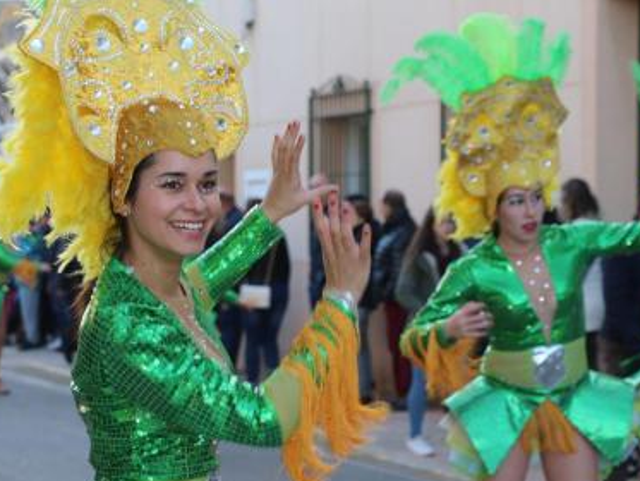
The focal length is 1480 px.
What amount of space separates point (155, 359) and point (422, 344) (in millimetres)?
3127

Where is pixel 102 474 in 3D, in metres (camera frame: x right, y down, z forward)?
(-0.52, 0.56, 3.52)

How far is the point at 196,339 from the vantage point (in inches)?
141

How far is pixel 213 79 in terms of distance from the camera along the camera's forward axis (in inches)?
145

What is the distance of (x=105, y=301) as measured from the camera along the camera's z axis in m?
3.44

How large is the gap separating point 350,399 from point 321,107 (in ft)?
40.0

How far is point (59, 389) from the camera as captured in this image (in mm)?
15061

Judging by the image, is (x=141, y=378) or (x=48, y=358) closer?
(x=141, y=378)

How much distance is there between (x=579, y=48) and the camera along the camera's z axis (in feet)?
37.9

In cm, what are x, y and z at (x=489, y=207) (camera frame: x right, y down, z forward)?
(73, -14, 638)

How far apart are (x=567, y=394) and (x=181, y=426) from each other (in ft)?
9.69

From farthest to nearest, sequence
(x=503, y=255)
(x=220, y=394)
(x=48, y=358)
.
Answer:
(x=48, y=358), (x=503, y=255), (x=220, y=394)

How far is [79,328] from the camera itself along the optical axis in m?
3.49

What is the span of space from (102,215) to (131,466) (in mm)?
610

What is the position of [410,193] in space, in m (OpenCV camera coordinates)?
(0.85, -0.44, 13.87)

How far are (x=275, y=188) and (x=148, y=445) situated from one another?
0.98m

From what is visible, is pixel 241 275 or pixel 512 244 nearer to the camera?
pixel 241 275

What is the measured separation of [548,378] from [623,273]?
345cm

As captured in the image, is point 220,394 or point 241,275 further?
point 241,275

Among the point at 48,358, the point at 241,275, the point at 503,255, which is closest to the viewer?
the point at 241,275

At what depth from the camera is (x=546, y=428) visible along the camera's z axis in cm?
584

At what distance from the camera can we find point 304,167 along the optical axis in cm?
1608

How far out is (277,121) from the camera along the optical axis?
1656 cm
